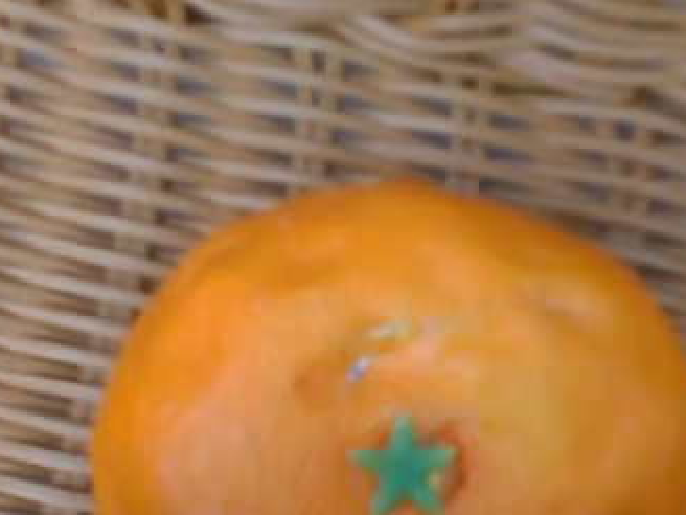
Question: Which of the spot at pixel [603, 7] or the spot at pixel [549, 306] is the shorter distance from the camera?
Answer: The spot at pixel [549, 306].

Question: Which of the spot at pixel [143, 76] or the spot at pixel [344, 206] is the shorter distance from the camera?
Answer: The spot at pixel [344, 206].

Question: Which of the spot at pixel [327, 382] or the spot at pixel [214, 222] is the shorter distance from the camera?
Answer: The spot at pixel [327, 382].

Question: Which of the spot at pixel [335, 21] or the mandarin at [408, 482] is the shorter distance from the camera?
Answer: The mandarin at [408, 482].

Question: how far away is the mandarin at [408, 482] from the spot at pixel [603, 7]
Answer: 7.8 centimetres.

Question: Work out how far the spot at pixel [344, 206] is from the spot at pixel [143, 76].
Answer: 5.5 centimetres.

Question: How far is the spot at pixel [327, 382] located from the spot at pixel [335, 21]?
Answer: 7.0 centimetres.

